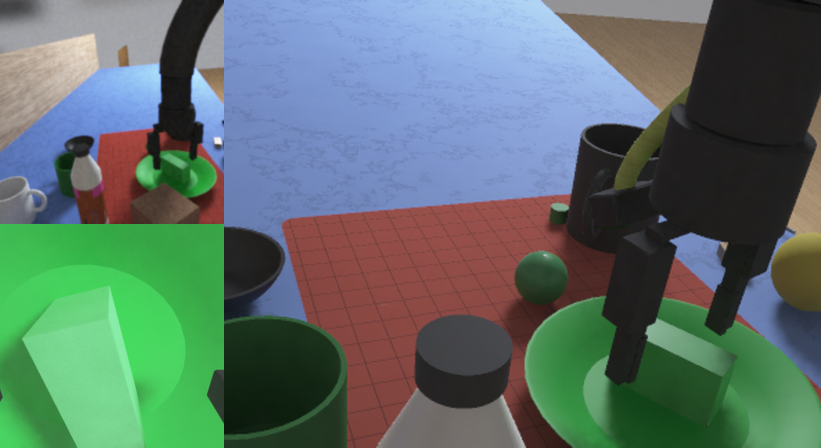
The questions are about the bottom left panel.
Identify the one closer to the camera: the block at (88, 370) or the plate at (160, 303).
The block is nearer the lens.

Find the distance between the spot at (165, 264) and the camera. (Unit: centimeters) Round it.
Roughly 9 cm.

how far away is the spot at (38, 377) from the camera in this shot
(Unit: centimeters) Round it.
Roughly 12 cm.

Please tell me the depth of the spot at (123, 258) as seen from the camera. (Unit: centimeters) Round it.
I'd estimate 9 cm.

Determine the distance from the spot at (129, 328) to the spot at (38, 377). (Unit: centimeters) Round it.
Straight line: 6 cm.

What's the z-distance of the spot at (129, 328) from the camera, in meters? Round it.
I'd estimate 0.11 m.

